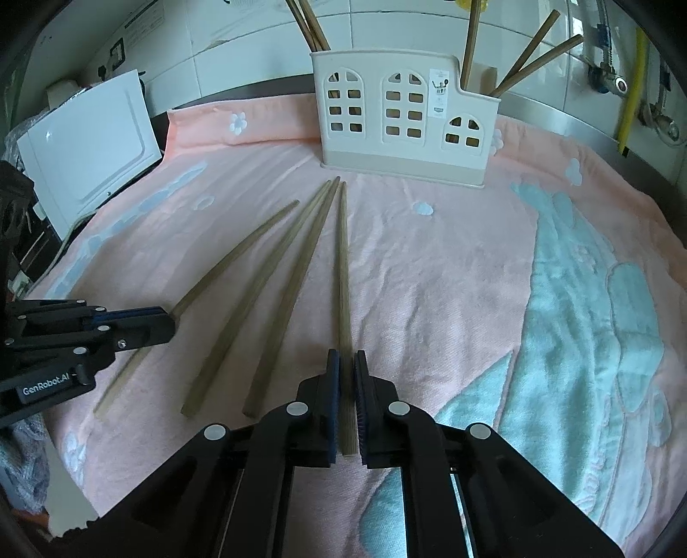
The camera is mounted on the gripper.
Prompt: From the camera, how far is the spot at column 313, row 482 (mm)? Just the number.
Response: 91

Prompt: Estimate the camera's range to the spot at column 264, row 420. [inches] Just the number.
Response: 2.8

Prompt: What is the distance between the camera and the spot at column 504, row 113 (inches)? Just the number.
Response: 9.9

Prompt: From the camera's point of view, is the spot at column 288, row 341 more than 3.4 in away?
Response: yes

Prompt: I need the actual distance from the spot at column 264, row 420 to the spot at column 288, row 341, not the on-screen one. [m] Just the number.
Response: 0.070

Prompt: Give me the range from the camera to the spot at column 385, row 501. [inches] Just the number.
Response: 3.3

